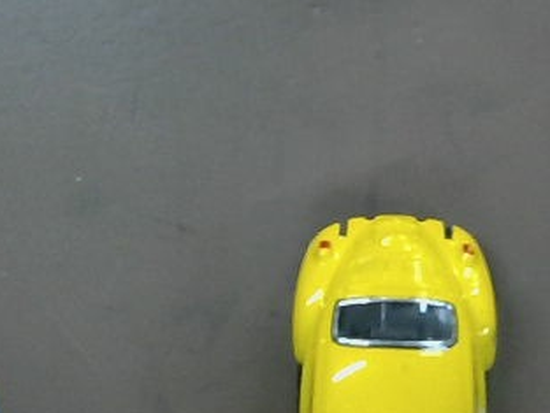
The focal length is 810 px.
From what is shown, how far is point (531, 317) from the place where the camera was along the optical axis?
0.652 ft

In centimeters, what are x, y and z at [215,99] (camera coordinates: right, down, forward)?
(-1.5, -2.7, 20.6)

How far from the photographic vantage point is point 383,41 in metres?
0.198

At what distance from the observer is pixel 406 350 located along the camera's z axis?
0.171 metres

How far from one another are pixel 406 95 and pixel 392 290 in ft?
0.168

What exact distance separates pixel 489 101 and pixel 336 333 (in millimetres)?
69

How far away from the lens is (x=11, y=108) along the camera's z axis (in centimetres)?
21.4

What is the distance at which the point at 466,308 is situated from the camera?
0.176 metres

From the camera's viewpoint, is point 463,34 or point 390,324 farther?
point 463,34

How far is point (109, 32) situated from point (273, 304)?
0.080m

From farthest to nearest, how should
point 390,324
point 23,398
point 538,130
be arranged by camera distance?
1. point 23,398
2. point 538,130
3. point 390,324

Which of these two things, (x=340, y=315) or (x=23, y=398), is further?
(x=23, y=398)

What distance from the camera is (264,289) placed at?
0.208m

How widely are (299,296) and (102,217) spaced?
0.193 ft

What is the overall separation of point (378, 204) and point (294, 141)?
0.026m

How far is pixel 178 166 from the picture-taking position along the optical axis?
209 mm

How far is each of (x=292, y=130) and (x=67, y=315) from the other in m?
0.076

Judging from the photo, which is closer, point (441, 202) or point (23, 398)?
point (441, 202)

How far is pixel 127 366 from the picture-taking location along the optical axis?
215 millimetres

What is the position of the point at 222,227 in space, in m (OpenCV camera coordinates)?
(-0.013, 0.005, 0.209)

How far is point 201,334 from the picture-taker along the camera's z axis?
21.2 centimetres

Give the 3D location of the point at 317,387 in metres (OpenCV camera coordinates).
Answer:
(0.009, 0.039, 0.174)

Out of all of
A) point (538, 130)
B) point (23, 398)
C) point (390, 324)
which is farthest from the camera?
point (23, 398)
